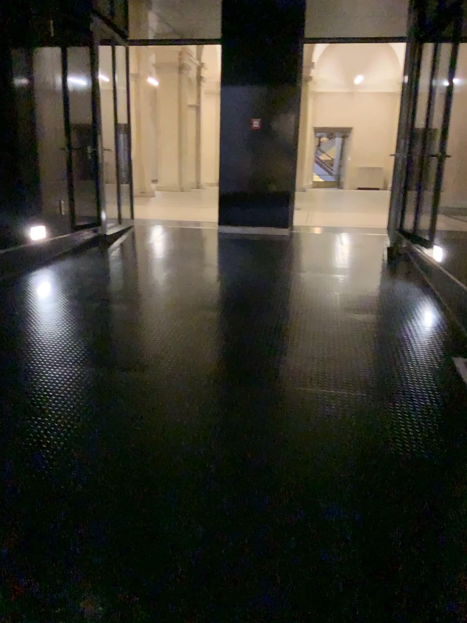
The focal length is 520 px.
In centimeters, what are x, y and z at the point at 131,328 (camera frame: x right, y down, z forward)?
(-71, 17, 362)

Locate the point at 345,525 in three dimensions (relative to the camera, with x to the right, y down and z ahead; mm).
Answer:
(401, 785, 1839)

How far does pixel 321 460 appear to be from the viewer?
87.0 inches

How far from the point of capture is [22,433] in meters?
2.38

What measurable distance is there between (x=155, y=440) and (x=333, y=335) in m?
1.65

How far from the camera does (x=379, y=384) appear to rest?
114 inches

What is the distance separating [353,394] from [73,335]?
6.15ft

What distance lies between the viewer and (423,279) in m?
4.73

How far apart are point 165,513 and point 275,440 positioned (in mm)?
647

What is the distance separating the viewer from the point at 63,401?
2666mm

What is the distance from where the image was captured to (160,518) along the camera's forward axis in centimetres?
187

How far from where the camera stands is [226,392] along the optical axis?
9.27 ft

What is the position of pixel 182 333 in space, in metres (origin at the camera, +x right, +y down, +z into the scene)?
(-0.35, 0.20, 3.58)

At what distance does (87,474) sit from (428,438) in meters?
1.53

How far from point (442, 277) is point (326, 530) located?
3.37m

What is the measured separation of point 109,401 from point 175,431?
0.46 metres

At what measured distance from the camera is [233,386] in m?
2.88

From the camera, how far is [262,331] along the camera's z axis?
3.65 meters
